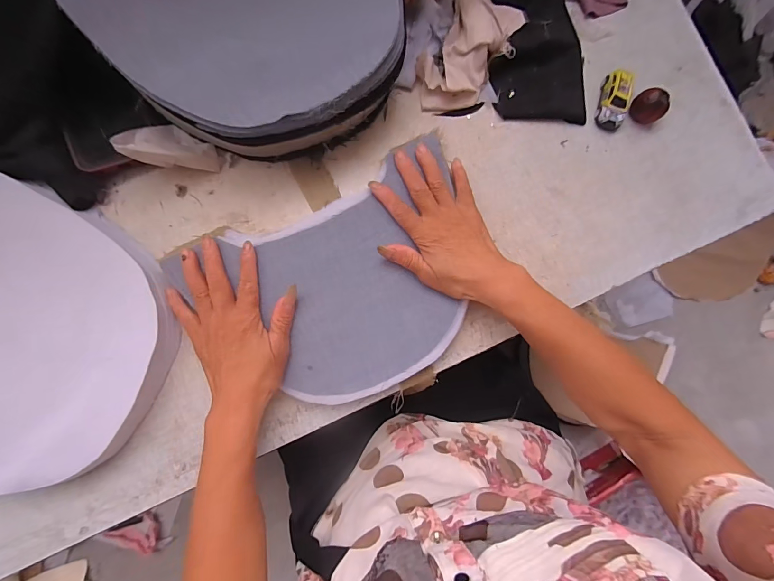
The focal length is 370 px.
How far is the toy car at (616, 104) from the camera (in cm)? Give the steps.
Edge pixels: (621, 69), (608, 132)
Actual size ≈ 7.3 cm
Size in the image = √((621 − 608)² + (132 − 69)²) = 64 px
Distance = focal length × actual size / size in the image = 370 × 7.3 / 64 = 42.2 cm
